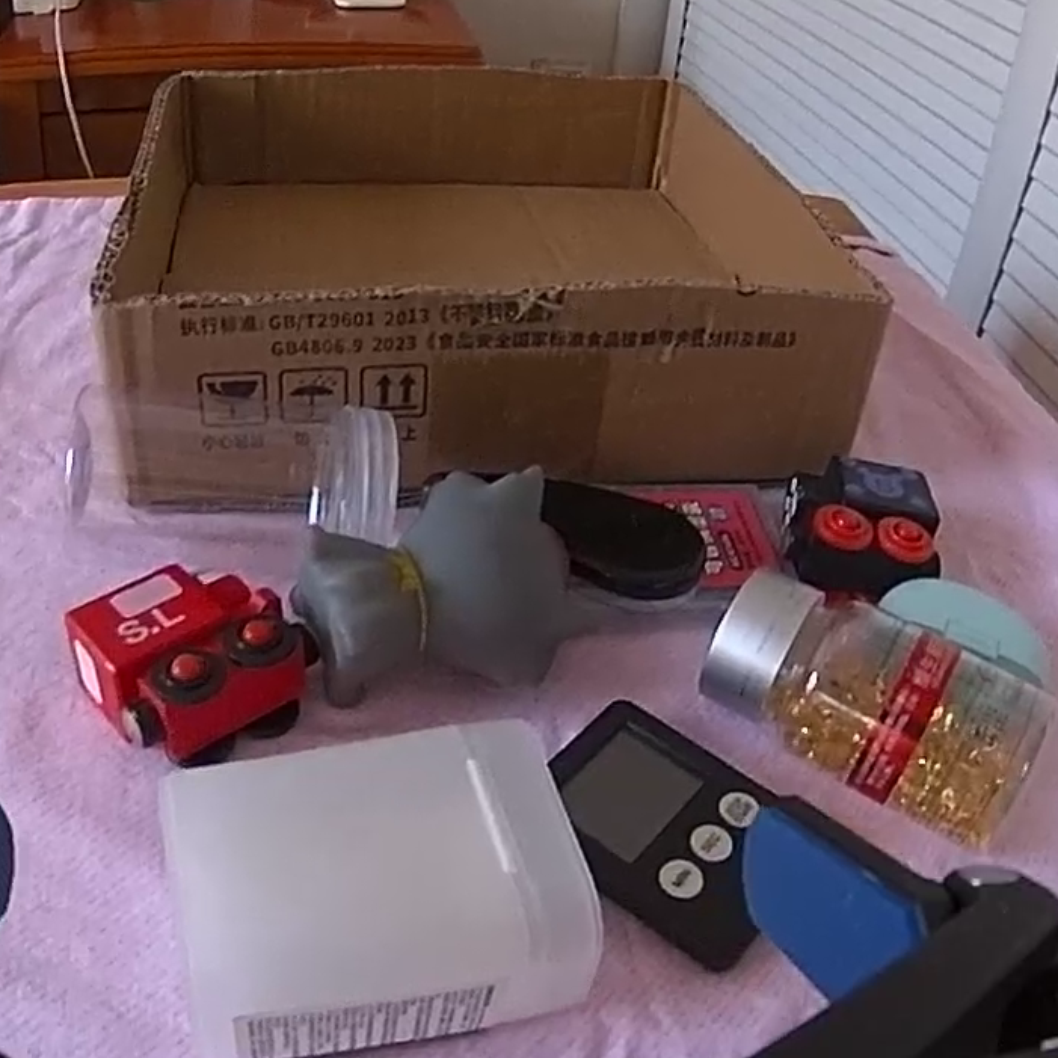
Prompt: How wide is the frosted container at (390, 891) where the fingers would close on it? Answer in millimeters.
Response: Around 82 millimeters.

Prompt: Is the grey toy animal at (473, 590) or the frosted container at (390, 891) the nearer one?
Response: The frosted container.

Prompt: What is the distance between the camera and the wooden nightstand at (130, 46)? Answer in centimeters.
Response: Around 98.0 centimeters.

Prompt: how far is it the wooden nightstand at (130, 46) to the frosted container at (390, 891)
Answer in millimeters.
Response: Around 964 millimeters.

